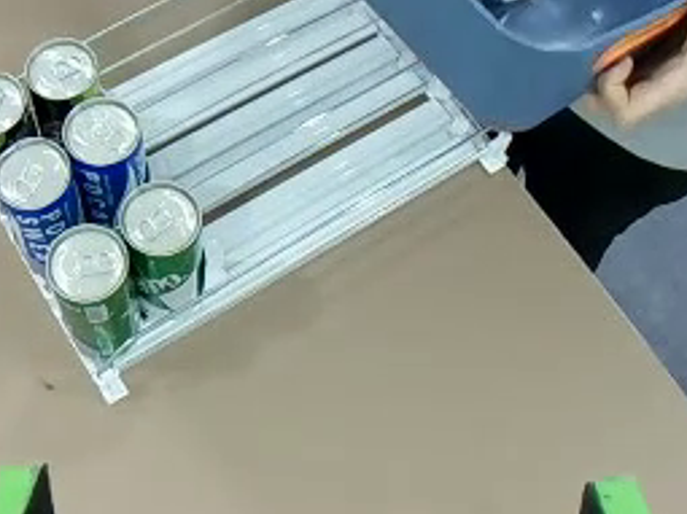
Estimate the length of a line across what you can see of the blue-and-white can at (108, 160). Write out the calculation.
True span ≈ 4.8 cm
Edges: (74, 171), (144, 150)
Span in pixels = √((144 − 74)² + (171 − 150)²) = 73 px
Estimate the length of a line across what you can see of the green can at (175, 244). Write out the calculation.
True span ≈ 4.6 cm
Edges: (129, 248), (201, 243)
Span in pixels = √((201 − 129)² + (248 − 243)²) = 72 px
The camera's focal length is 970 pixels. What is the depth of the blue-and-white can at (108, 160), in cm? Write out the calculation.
Depth = focal length × true span / span in pixels = 970 × 4.8 / 73 = 63.8 cm
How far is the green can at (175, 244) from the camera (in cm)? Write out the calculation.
Depth = focal length × true span / span in pixels = 970 × 4.6 / 72 = 62.0 cm
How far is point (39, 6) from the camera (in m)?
0.83
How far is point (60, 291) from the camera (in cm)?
58.5
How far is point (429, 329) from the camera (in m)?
0.74
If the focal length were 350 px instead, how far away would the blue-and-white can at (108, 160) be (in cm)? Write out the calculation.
Depth = focal length × true span / span in pixels = 350 × 4.8 / 73 = 23.0 cm
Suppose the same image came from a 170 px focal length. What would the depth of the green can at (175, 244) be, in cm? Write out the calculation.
Depth = focal length × true span / span in pixels = 170 × 4.6 / 72 = 10.9 cm
